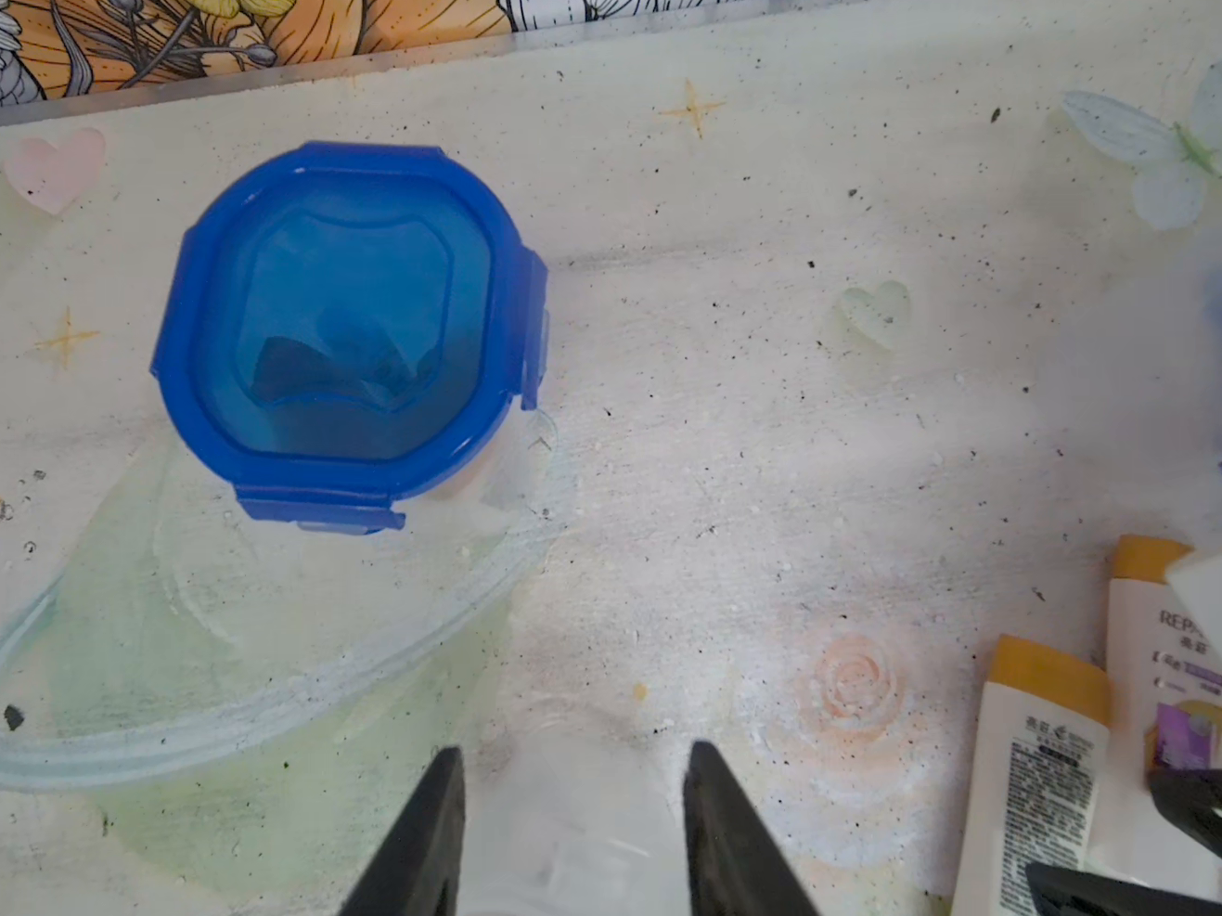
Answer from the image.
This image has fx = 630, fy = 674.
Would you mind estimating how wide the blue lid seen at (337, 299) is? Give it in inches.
3.3 inches
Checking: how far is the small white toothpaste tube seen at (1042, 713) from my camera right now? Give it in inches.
9.0 inches
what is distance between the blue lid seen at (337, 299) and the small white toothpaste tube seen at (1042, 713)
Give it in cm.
27.1 centimetres
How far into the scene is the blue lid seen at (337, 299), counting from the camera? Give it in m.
0.144 metres
